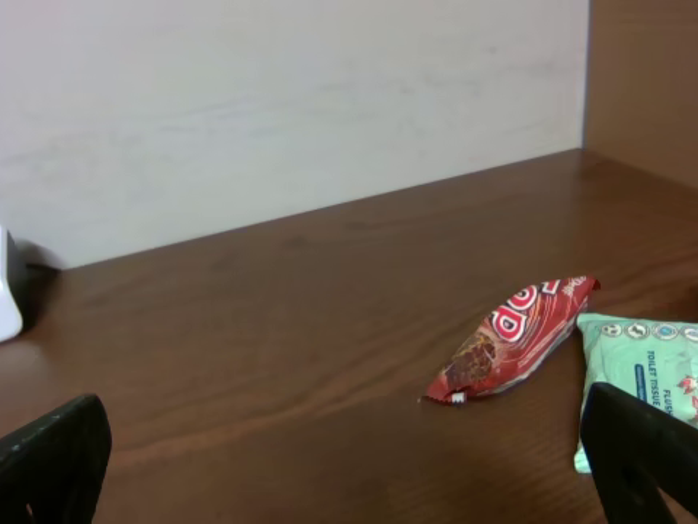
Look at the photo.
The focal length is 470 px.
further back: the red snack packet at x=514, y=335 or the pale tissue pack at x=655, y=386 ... The red snack packet
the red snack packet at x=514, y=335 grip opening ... 4.8 cm
